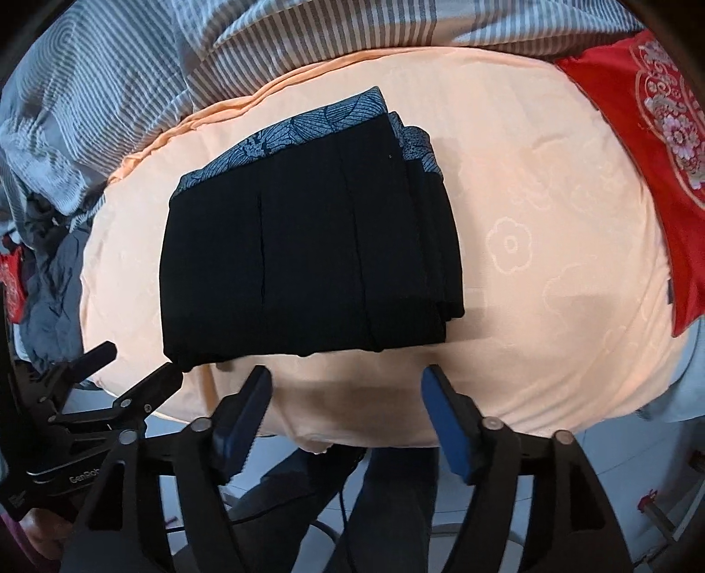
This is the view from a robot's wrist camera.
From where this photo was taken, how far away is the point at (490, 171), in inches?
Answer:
8.7 inches
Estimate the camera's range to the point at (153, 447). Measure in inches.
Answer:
2.6 inches
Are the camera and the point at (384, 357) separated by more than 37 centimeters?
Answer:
no
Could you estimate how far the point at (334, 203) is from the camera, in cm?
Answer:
18.1 centimeters
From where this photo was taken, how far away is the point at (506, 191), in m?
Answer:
0.215 meters
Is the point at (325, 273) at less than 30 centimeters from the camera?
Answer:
yes
